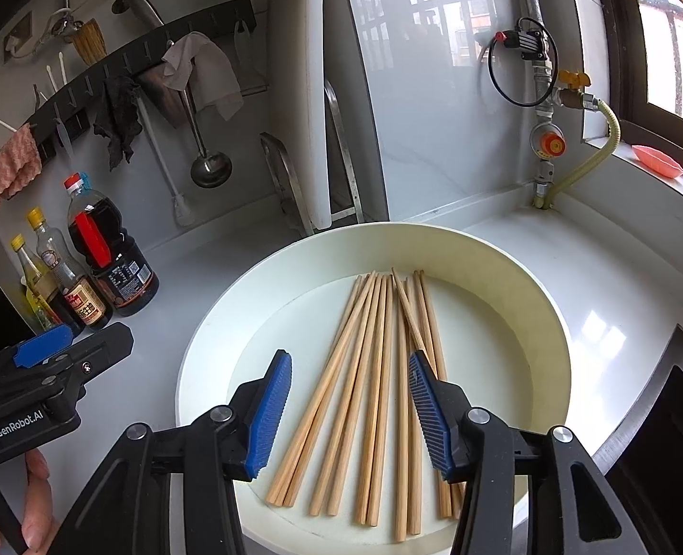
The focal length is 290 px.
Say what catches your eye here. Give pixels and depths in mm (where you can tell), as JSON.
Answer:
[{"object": "round white basin", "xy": [204, 347], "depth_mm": 228}, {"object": "dark sink", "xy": [672, 442]}]

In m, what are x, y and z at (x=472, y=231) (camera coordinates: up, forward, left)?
(0.069, 0.393, -0.190)

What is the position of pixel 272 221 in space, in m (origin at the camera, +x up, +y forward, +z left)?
(0.108, 0.545, 0.133)

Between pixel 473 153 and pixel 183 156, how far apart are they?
0.48m

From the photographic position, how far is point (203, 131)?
432 mm

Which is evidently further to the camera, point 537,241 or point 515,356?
point 537,241

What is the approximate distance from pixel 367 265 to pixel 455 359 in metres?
0.14

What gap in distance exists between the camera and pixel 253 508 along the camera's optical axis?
0.468 ft

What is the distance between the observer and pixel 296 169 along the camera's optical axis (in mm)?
316

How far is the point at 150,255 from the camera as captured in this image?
50.3 centimetres

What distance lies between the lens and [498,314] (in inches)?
9.68

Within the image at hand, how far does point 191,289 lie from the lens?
43.1 centimetres

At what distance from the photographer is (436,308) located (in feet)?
0.89

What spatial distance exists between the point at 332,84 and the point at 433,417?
349mm

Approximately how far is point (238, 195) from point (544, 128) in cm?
53.8

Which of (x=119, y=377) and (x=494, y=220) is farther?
(x=494, y=220)

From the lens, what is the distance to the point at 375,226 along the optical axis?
0.30 meters
